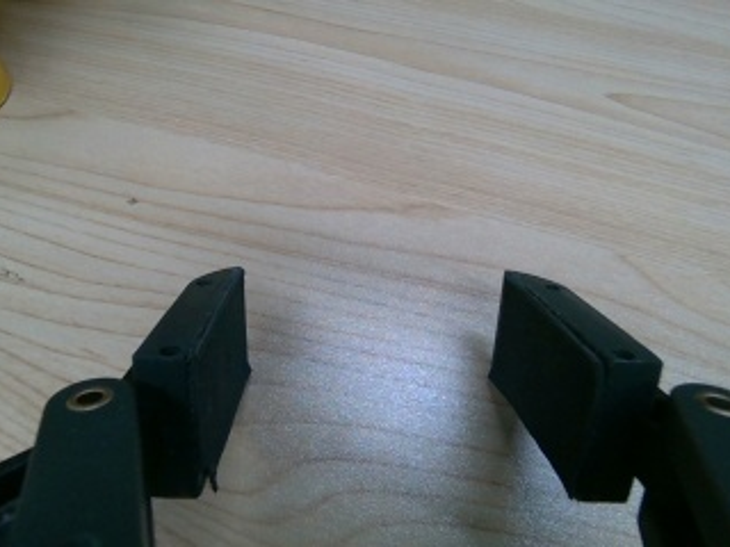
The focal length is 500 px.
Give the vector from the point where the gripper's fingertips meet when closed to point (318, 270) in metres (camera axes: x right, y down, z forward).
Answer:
(-0.012, -0.007, 0.008)

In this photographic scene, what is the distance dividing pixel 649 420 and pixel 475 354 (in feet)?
0.154

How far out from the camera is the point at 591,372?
0.067m

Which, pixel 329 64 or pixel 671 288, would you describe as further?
pixel 329 64

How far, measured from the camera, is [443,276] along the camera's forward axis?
0.402 ft

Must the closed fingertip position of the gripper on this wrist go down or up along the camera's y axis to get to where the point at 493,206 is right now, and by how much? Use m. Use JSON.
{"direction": "up", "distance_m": 0.024}

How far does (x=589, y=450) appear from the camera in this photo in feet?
0.227

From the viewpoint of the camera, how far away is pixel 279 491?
3.73 inches

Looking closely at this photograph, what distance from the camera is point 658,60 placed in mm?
172

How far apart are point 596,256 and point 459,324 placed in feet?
0.137

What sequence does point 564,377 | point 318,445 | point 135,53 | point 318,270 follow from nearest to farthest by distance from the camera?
point 564,377
point 318,445
point 318,270
point 135,53

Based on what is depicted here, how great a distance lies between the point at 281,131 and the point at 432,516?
4.24 inches

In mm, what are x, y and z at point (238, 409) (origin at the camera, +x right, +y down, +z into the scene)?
(-27, 29, 102)

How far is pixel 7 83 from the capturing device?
146 millimetres

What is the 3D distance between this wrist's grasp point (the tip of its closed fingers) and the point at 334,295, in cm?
1.0

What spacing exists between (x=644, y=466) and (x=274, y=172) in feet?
0.351

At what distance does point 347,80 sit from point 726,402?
131 mm

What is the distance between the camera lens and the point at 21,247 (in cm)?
11.9

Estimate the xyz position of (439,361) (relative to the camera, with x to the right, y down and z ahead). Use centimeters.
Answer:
(1.6, 1.9, 11.1)

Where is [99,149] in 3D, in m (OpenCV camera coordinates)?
(-0.076, -0.036, 0.137)

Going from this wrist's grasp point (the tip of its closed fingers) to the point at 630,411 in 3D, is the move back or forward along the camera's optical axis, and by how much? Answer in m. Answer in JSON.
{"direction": "back", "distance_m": 0.045}

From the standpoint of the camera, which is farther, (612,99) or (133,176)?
(612,99)

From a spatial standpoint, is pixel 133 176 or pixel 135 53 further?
pixel 135 53

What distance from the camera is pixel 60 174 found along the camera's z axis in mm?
132

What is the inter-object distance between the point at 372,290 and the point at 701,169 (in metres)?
0.103

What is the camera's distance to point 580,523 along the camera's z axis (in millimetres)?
96

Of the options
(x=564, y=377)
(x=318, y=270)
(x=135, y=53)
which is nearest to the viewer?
(x=564, y=377)
